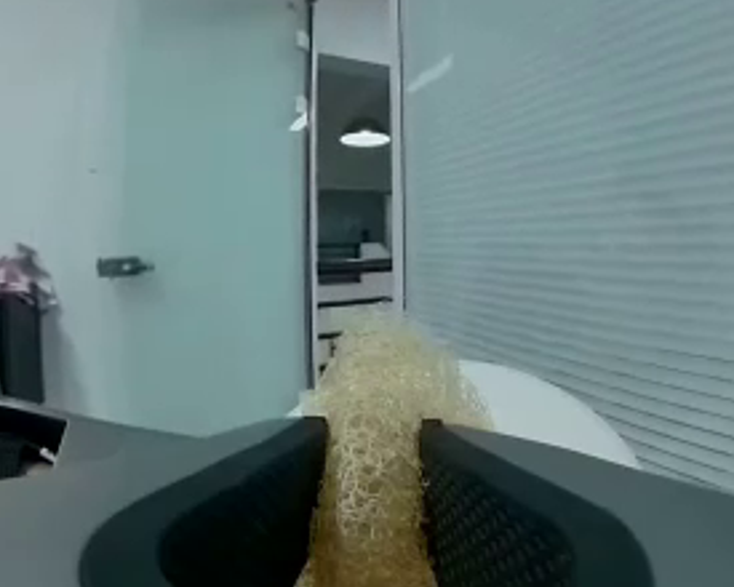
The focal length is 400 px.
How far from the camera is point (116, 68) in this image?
1441mm

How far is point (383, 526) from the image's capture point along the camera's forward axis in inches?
4.34

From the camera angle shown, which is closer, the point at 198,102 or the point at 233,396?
the point at 198,102

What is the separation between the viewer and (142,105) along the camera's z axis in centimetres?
151.8

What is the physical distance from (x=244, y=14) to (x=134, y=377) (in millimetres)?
1793

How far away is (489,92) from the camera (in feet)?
2.20

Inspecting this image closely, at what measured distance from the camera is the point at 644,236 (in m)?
0.45

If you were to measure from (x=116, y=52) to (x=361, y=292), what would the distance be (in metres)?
1.84

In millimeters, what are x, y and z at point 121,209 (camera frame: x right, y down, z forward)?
(-1063, -328, 1557)

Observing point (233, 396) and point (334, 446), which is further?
point (233, 396)

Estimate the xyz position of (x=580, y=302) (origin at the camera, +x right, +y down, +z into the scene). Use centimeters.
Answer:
(31.6, 2.2, 55.9)

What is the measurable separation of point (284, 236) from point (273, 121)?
0.56 metres

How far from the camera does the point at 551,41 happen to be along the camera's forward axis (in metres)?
0.52

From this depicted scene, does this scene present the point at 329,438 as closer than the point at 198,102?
Yes

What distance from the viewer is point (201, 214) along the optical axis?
5.566 feet

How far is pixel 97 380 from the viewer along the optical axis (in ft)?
5.31

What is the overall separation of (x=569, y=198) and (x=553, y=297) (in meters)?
0.16

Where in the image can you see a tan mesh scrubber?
(358,526)
